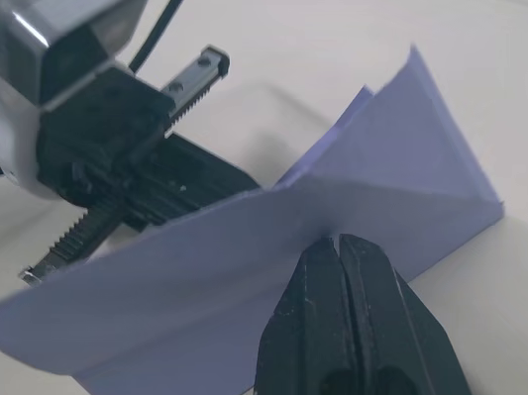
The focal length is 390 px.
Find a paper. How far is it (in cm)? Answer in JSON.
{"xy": [157, 323], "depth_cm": 9.8}
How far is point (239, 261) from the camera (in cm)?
9.1
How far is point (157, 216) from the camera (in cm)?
13.9
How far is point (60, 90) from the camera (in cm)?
11.7
